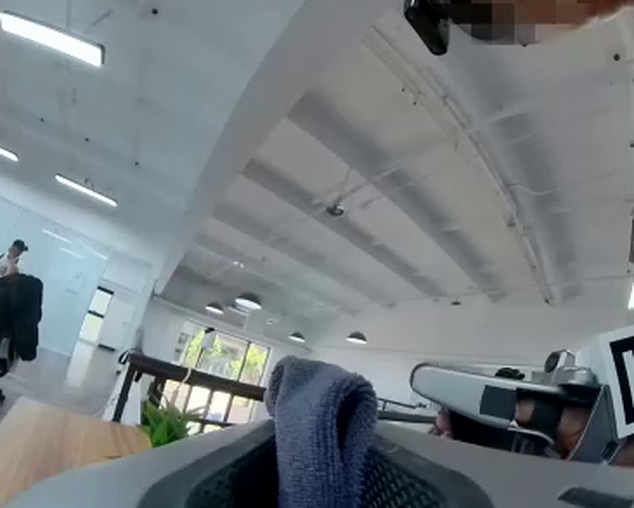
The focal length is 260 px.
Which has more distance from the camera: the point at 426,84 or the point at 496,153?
point at 496,153
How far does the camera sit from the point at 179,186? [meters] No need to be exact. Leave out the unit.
4.4
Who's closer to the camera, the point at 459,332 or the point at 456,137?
point at 456,137
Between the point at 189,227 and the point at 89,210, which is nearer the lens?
point at 189,227
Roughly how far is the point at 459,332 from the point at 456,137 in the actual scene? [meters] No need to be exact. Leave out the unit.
4.6
